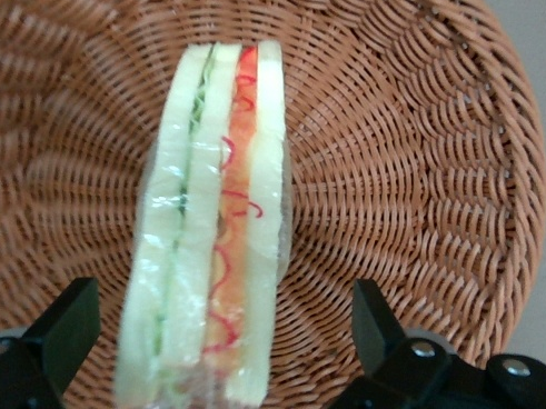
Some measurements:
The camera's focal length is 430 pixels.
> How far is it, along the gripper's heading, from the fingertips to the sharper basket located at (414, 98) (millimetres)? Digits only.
71
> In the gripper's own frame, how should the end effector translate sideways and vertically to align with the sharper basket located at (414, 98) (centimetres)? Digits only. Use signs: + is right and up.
(9.2, 6.7)
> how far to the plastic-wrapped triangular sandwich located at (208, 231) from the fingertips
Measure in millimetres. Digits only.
34
